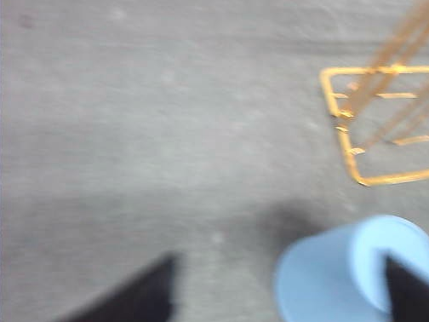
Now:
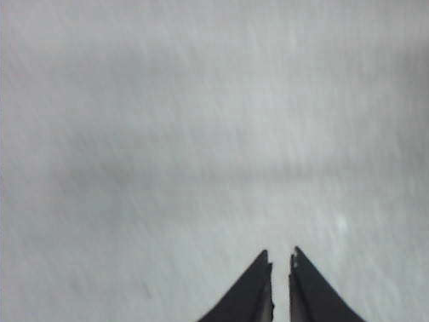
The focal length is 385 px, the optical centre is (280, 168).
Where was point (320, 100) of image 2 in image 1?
[198, 128]
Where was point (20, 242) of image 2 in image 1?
out of view
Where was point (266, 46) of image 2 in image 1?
[146, 81]
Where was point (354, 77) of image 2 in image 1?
[229, 108]
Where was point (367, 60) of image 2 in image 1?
[240, 95]
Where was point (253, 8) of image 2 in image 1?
[133, 49]
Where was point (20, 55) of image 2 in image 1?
out of view
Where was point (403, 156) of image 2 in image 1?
[274, 174]
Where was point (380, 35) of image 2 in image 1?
[250, 75]
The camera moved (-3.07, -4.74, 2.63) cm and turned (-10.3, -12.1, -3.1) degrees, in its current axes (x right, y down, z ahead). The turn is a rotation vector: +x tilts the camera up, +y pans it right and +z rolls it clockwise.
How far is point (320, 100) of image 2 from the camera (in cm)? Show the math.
Match in image 1: (198, 128)
Lens distortion: small
Without the rotation = (198, 128) rotated by (10.3, 12.1, 3.1) degrees = (283, 55)
Parallax in y = 55 − 100 = -45 px
Pixels from centre = 55 − 168 = -113 px
Depth = (focal length × move down − pixels from centre × move ahead) / parallax = (385 × (-4.74) − (-113) × 2.63) / (-45) = (-1824.9 − (-297.19)) / (-45) = -1527.71 / (-45) = 33.9 cm
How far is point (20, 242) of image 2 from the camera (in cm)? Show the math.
Match in image 1: out of view, so can't triangulate
Depth ≈ 28.6 cm
